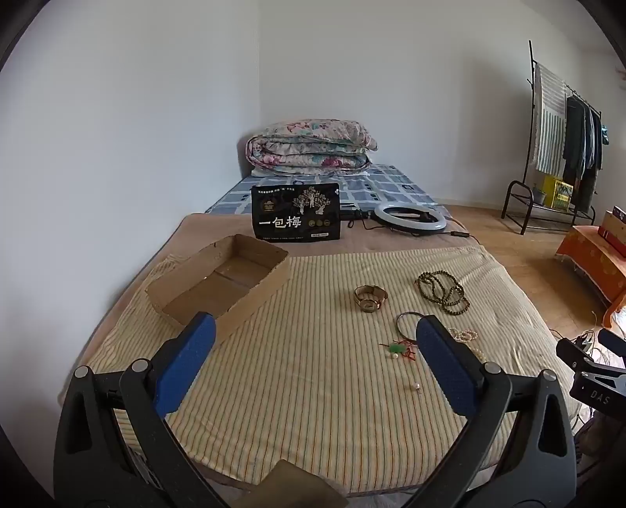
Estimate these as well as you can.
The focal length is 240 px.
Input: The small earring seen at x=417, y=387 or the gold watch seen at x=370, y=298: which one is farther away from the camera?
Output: The gold watch
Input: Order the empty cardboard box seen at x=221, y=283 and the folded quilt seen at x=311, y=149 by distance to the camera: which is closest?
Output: The empty cardboard box
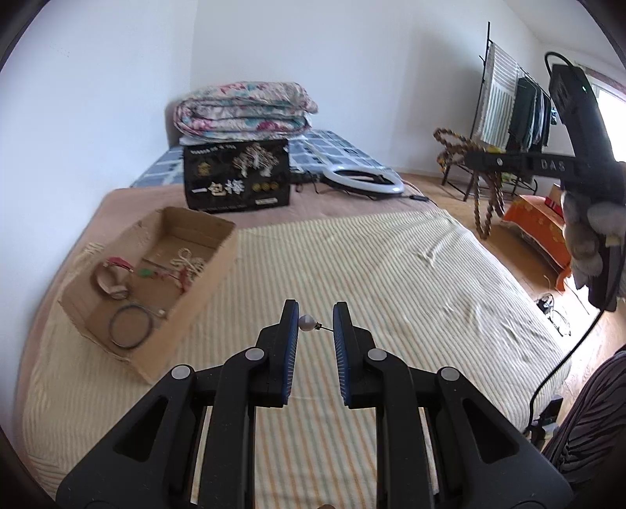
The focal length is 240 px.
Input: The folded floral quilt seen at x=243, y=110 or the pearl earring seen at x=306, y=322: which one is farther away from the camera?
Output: The folded floral quilt
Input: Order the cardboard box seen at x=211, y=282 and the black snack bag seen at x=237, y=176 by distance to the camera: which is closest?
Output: The cardboard box
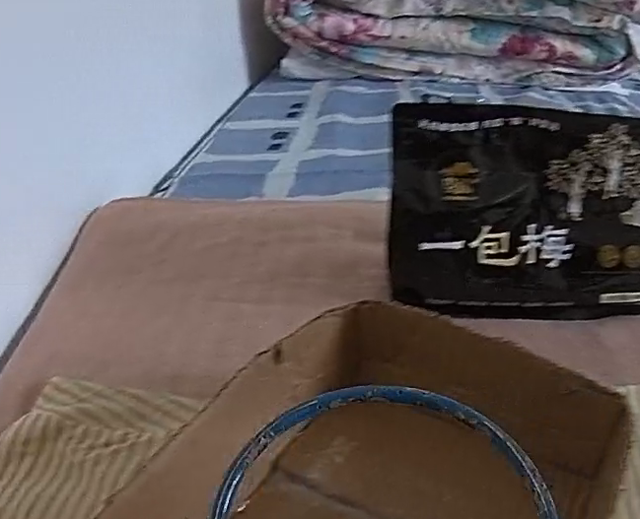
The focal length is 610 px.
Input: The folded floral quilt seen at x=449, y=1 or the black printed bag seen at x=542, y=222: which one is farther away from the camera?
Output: The folded floral quilt
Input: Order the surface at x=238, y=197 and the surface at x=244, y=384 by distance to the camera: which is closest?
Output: The surface at x=244, y=384
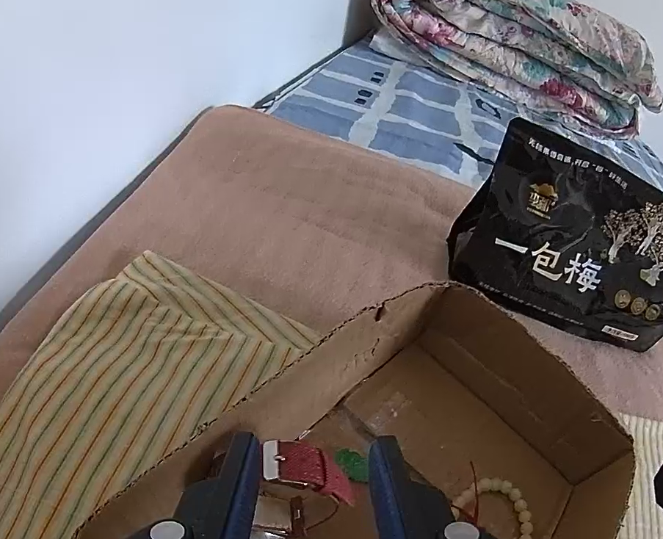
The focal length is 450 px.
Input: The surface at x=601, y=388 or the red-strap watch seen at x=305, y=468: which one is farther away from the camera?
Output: The surface at x=601, y=388
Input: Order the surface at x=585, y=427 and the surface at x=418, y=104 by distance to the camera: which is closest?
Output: The surface at x=585, y=427
